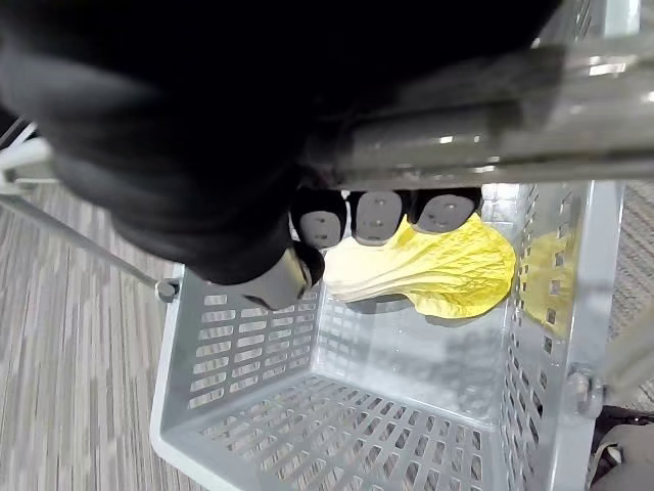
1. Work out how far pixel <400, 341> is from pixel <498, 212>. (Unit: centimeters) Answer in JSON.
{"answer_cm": 17.4}
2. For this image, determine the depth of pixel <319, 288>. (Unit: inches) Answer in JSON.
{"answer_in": 15.6}
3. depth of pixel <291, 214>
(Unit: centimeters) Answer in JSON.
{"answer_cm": 9.4}
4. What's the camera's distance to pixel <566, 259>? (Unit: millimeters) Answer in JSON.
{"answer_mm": 153}
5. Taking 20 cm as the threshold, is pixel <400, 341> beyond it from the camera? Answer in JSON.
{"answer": true}
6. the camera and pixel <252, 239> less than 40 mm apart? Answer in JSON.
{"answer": false}
